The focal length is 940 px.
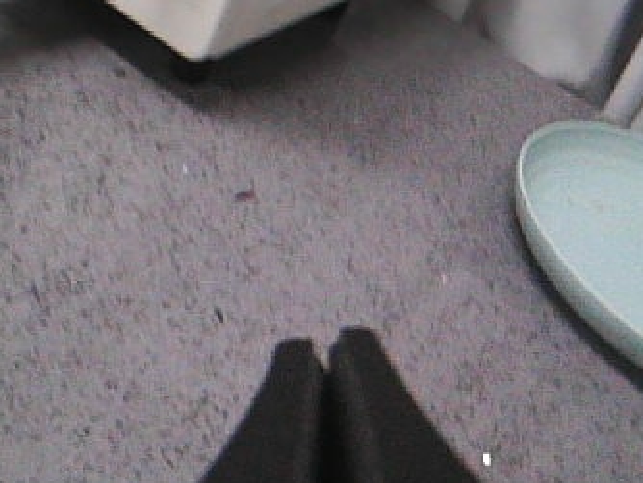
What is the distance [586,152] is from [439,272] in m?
0.160

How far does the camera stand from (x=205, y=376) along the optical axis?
0.322 m

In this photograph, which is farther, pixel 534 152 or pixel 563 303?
pixel 534 152

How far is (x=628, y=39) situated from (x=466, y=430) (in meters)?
0.372

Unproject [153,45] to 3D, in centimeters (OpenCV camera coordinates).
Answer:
(-8.3, -9.7, 46.0)

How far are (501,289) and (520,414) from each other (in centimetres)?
7.2

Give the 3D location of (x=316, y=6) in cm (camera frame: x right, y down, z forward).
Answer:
(-0.3, -12.3, 48.3)

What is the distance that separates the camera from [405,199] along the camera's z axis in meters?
0.450

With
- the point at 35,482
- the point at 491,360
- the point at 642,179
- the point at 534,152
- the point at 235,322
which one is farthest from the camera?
the point at 642,179

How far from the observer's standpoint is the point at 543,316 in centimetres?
42.6

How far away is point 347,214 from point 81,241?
0.416 feet

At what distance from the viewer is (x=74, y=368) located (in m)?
0.302

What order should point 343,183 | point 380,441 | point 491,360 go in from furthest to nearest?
point 343,183 > point 491,360 > point 380,441

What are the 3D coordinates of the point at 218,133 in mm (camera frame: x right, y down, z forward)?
(-47, -49, 427)

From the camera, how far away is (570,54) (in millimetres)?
641

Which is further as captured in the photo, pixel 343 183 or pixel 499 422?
pixel 343 183

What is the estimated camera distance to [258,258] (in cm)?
37.6

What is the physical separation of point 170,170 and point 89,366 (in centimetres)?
11.2

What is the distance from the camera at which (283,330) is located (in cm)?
35.2

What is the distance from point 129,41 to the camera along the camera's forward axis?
452 mm

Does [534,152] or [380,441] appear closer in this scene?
[380,441]

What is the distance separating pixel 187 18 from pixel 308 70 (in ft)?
0.373

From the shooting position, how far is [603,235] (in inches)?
19.38
